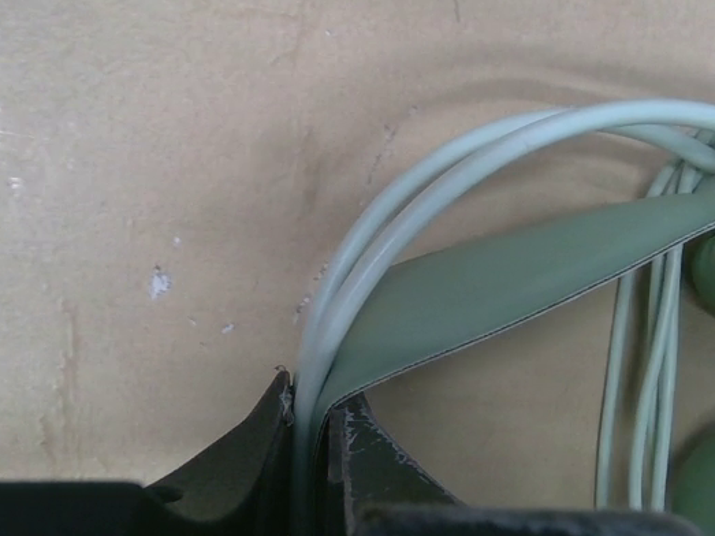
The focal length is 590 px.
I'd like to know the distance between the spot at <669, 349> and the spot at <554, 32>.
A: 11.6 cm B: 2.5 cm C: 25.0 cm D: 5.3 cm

A: 11.6 cm

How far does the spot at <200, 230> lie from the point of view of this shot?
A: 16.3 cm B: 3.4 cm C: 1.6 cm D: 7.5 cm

A: 16.3 cm

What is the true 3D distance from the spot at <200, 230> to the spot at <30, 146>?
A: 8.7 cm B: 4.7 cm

B: 4.7 cm

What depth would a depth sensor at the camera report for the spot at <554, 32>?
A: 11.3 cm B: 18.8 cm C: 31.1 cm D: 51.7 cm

B: 18.8 cm

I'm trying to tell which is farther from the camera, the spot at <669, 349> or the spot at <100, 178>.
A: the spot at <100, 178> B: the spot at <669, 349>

B: the spot at <669, 349>

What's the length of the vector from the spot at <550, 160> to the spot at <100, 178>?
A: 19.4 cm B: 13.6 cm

B: 13.6 cm

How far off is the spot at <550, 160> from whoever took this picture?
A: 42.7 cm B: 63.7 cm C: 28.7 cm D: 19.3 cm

D: 19.3 cm

